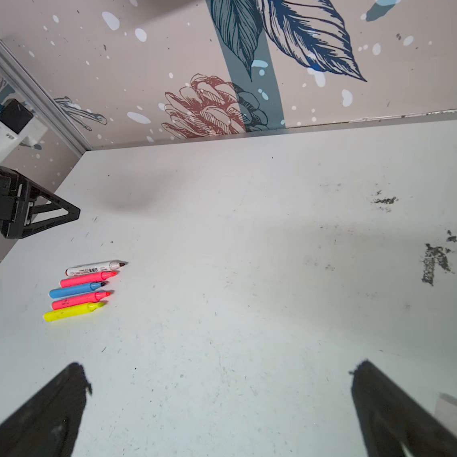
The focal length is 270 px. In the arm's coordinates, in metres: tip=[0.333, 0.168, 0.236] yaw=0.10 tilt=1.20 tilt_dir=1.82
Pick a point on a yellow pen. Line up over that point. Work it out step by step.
Yellow pen: at (83, 308)
Spot straight below the gripper: (302, 433)
Offset right in the picture ~ -0.315 m
Offset up in the picture ~ 0.162 m
Picture right, in the arm's axes = (cos(yaw), sin(yaw)) = (cos(0.10), sin(0.10)) = (0.995, 0.100)
Picture up, in the arm's axes = (-sin(yaw), cos(yaw)) = (-0.100, 0.995)
Move = offset right * picture right + offset up * picture up = -0.315 * (0.995, 0.100) + 0.162 * (-0.100, 0.995) = (-0.330, 0.130) m
New position = tip + move = (0.333, 0.168) + (-0.330, 0.130) = (0.003, 0.298) m
Distance to move = sqrt((-0.330)**2 + 0.130**2) = 0.355 m
Lined up already (within 0.02 m)? 0.355 >= 0.02, so no
